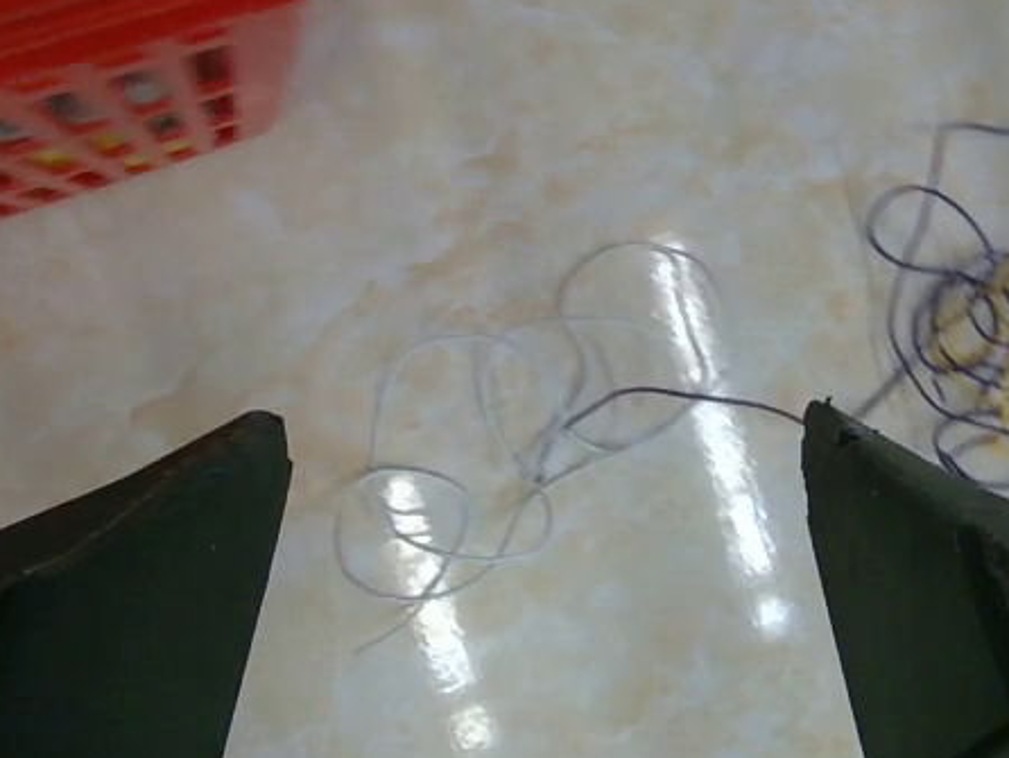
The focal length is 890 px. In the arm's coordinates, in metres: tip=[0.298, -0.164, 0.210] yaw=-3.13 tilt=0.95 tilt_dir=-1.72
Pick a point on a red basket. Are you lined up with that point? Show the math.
Red basket: at (28, 46)
Spot straight below the gripper: (437, 397)
Gap right in the picture ≈ -0.066 m
Gap up in the picture ≈ 0.047 m
Picture right, in the arm's axes = (cos(yaw), sin(yaw)) = (cos(-3.13), sin(-3.13)) = (-1.000, -0.012)
Picture up, in the arm's axes = (-sin(yaw), cos(yaw)) = (0.012, -1.000)
Move = gap right · picture right + gap up · picture up = -0.066 · (-1.000, -0.012) + 0.047 · (0.012, -1.000) = (0.067, -0.046) m
Target = tip + move = (0.298, -0.164) + (0.067, -0.046) = (0.365, -0.210) m
Distance to move = √(0.067² + (-0.046)²) = 0.081 m
Lined up (within 0.02 m)? 0.081 ≥ 0.02, so no
